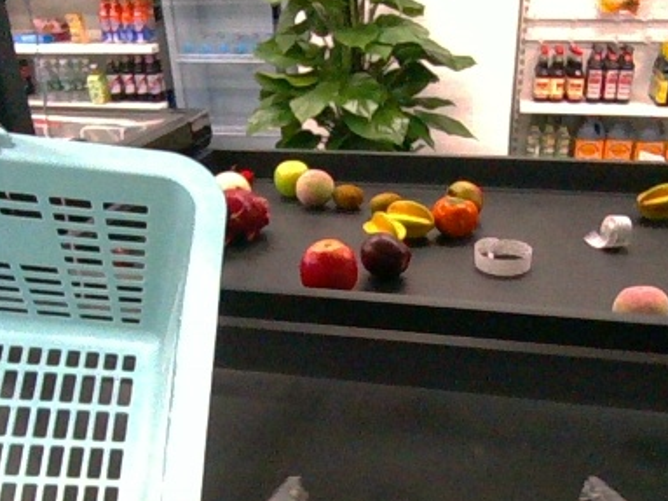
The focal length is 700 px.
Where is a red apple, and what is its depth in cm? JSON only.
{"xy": [328, 266], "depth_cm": 108.5}
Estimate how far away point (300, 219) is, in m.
1.38
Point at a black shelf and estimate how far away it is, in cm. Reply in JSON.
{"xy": [546, 285], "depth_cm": 111.8}
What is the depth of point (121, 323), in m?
0.53
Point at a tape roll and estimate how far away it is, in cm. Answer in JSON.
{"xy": [503, 257], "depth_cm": 118.1}
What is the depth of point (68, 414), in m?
0.53
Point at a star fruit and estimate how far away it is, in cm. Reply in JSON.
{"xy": [663, 199], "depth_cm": 132.2}
